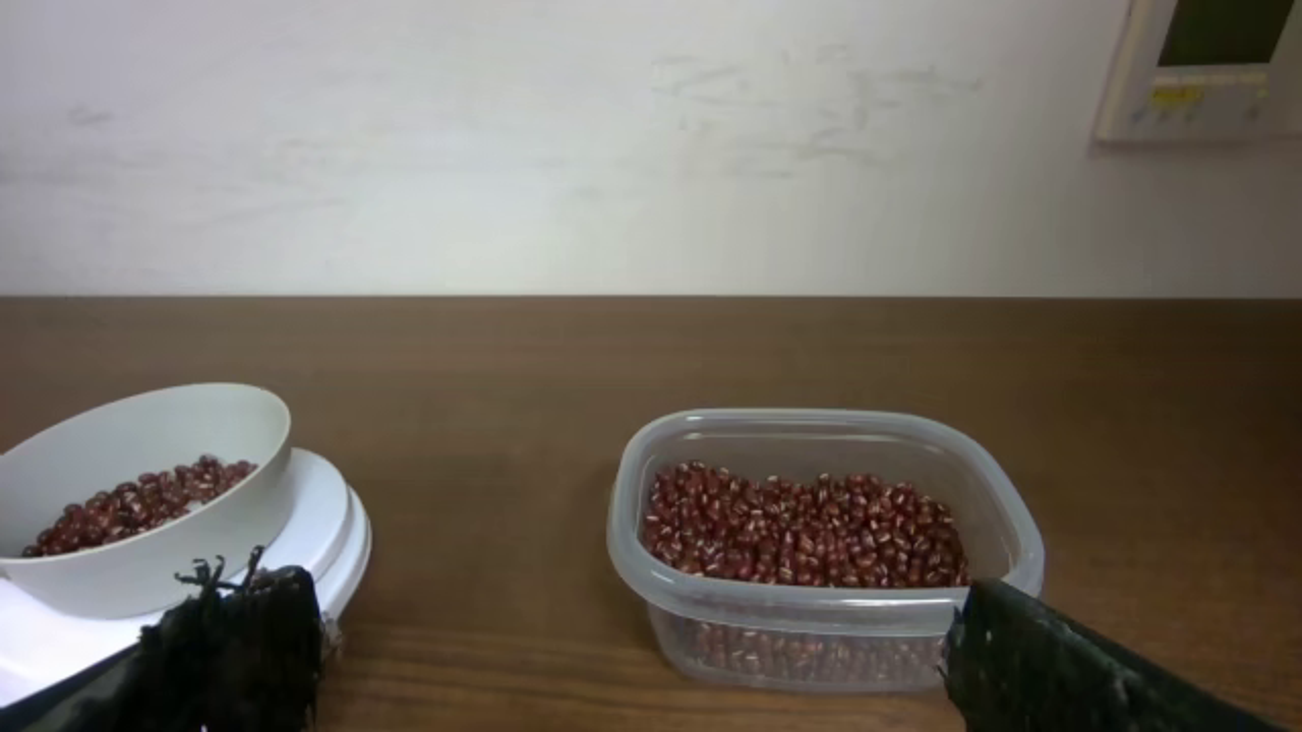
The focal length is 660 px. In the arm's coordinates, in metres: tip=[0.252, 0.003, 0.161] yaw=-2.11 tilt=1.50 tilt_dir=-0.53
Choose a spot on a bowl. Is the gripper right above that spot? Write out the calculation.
Bowl: pixel (147, 434)
Going straight down, the gripper lands: below the image
Offset right in the image ≈ -0.253 m
Offset up in the image ≈ 0.198 m
Image right, in the arm's axes = (cos(yaw), sin(yaw)) = (cos(-2.11), sin(-2.11)) = (-0.513, -0.858)
Image up, in the arm's axes = (-sin(yaw), cos(yaw)) = (0.858, -0.513)
Move = offset right × image right + offset up × image up = -0.253 × (-0.513, -0.858) + 0.198 × (0.858, -0.513) = (0.300, 0.115) m
Goal = tip + move = (0.252, 0.003) + (0.300, 0.115) = (0.552, 0.118) m
Distance to move = √(0.300² + 0.115²) = 0.321 m
Lined up (within 0.02 m)? 0.321 ≥ 0.02, so no
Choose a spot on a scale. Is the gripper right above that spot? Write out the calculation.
Scale: pixel (51, 641)
Going straight down, the gripper lands: below the image
Offset right in the image ≈ -0.239 m
Offset up in the image ≈ 0.104 m
Image right, in the arm's axes = (cos(yaw), sin(yaw)) = (cos(-2.11), sin(-2.11)) = (-0.513, -0.858)
Image up, in the arm's axes = (-sin(yaw), cos(yaw)) = (0.858, -0.513)
Move = offset right × image right + offset up × image up = -0.239 × (-0.513, -0.858) + 0.104 × (0.858, -0.513) = (0.212, 0.152) m
Goal = tip + move = (0.252, 0.003) + (0.212, 0.152) = (0.464, 0.155) m
Distance to move = √(0.212² + 0.152²) = 0.261 m
Lined up (within 0.02 m)? 0.261 ≥ 0.02, so no
